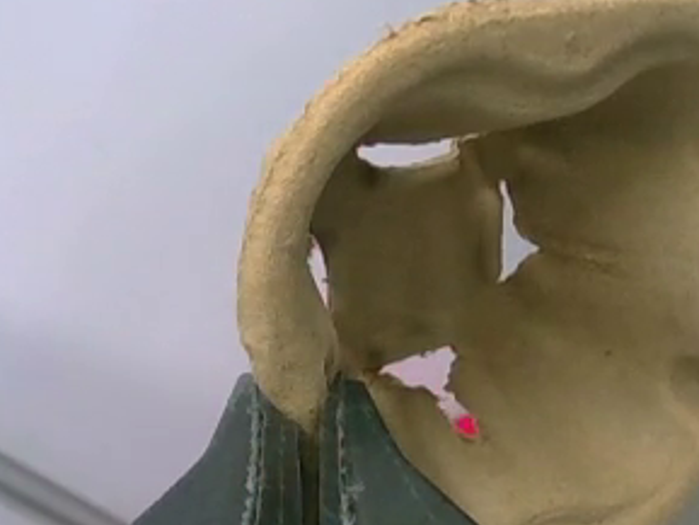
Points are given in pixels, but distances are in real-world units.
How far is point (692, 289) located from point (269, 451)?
95mm

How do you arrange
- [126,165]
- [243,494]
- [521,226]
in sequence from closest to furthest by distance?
1. [243,494]
2. [521,226]
3. [126,165]

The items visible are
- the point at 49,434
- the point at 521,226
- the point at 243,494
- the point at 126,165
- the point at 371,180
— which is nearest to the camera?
the point at 243,494

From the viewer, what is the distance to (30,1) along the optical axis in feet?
2.125

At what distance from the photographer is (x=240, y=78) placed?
72.2 centimetres

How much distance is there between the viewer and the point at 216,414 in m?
0.838

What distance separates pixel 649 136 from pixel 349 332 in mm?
62

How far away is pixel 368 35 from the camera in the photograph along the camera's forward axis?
2.443ft

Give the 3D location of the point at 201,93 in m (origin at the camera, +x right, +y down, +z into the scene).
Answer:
(-0.111, -0.127, 0.716)

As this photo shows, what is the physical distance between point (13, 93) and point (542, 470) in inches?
23.05

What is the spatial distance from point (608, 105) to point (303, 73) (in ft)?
1.951

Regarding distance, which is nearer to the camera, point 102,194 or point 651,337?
point 651,337

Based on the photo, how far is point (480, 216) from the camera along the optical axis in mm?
181

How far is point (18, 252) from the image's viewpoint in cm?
71.7

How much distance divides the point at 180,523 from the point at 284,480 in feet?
0.055

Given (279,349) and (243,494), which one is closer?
(243,494)

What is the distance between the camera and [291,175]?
0.115 metres

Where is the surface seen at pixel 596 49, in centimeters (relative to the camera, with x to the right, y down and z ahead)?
(3.3, -2.8, 12.8)

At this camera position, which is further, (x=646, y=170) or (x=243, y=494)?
(x=646, y=170)

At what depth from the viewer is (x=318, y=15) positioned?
0.723 metres

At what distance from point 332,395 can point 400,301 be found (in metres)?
0.051

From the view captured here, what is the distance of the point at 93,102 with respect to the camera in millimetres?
691

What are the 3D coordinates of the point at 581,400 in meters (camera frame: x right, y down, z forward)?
(0.044, 0.026, 0.183)
